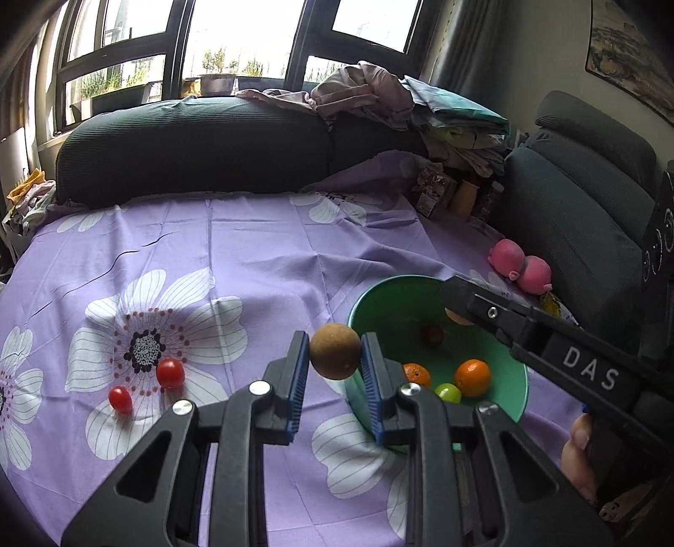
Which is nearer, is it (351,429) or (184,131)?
(351,429)

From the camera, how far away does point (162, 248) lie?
32.7 centimetres

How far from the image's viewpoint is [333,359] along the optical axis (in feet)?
0.346

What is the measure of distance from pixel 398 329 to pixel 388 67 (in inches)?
51.76

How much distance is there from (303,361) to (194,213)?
42.3cm

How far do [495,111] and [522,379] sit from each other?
1.330 meters

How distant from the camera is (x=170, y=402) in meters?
0.188

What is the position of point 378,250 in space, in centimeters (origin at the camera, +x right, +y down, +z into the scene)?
(6.3, -4.0, 40.3)

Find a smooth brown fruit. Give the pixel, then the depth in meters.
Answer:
(335, 351), 0.105 meters

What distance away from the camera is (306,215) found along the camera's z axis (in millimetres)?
474

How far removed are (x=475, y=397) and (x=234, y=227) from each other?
17.04 inches

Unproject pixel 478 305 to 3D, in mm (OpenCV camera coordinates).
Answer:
(63, 13, 103)

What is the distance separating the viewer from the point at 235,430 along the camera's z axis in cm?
5.8

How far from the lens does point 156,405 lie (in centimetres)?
18.0

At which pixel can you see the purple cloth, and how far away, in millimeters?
(261, 253), 373 millimeters

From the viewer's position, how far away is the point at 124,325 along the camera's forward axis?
0.672ft

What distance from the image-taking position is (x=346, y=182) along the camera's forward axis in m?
0.579

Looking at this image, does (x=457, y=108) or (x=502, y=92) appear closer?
(x=457, y=108)

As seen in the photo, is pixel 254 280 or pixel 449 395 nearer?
pixel 449 395
